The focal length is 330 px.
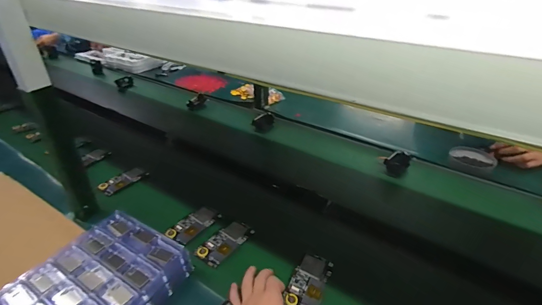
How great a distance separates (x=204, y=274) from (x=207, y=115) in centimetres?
73.6

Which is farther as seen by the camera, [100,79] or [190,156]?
[100,79]

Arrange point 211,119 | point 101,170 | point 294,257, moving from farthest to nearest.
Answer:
point 211,119, point 101,170, point 294,257

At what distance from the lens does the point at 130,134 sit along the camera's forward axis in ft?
3.698

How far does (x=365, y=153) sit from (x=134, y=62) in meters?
1.197

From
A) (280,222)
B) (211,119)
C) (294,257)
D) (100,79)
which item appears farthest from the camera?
(100,79)

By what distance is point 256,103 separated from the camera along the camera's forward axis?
3.905ft

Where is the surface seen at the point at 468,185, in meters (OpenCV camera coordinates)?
(0.506, 0.085, 0.850)

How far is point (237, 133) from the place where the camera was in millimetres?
1328

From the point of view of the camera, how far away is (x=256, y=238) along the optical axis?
68.5 centimetres

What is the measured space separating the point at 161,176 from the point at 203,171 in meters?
0.166

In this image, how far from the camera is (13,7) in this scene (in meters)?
0.492

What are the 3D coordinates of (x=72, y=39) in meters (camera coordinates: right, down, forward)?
(-1.185, -0.672, 1.925)

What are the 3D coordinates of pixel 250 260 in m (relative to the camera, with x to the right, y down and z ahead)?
(-0.040, 0.208, 0.626)

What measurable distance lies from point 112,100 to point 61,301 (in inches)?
43.45

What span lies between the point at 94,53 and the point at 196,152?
97.0 cm

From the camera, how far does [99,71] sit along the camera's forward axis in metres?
1.585

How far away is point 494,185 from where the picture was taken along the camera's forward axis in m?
0.842

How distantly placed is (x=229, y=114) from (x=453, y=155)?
0.748 m

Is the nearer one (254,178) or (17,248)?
(17,248)

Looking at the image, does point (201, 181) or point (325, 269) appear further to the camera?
point (201, 181)

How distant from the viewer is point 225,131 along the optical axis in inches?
50.58

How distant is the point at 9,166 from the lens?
3.296 feet
